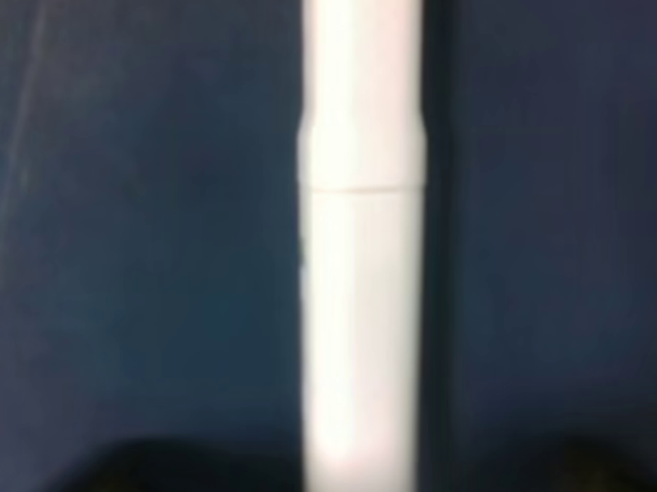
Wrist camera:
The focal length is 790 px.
Prompt: depth of the point at <111, 278>
[a] 13.0 cm
[b] 25.9 cm
Response: a

Prompt: Depth estimate for the point at <161, 24>, please.
[a] 17.5 cm
[b] 12.2 cm
Response: b

Prompt: Say the depth of the point at <22, 153>.
[a] 6.9 cm
[b] 12.5 cm
Response: b

Prompt: distance camera the point at <622, 387>
[a] 13.7 cm
[b] 2.0 cm
[c] 7.3 cm
[d] 3.8 cm
Response: a

Prompt: From the point at <161, 24>, how far is the point at <111, 278>?
[a] 1.9 cm
[b] 4.1 cm
Response: b

Prompt: Tell me how far it is between the point at <246, 83> and the point at <22, 153>.
[a] 3.7 cm
[b] 1.9 cm
Response: a

